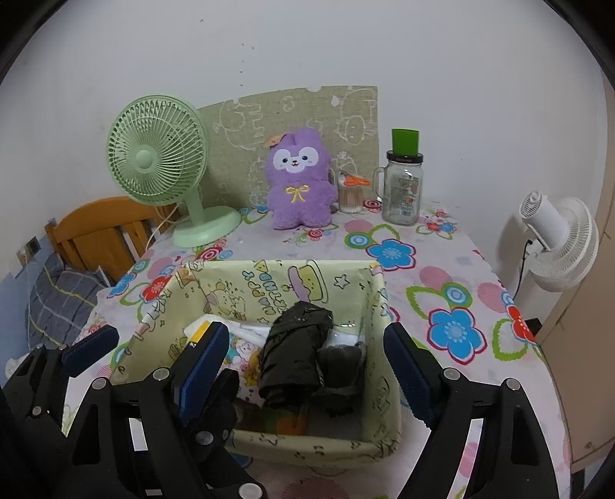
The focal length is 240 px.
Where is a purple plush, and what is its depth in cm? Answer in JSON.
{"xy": [298, 184], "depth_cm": 42.7}
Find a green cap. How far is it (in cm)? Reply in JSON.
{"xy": [405, 142], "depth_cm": 35.0}
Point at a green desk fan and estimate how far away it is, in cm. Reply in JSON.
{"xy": [157, 161], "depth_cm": 30.9}
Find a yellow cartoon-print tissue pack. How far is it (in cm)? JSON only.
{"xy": [245, 359], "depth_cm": 16.6}
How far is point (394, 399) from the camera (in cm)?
10.0
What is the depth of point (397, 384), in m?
0.10
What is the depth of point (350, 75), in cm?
38.4
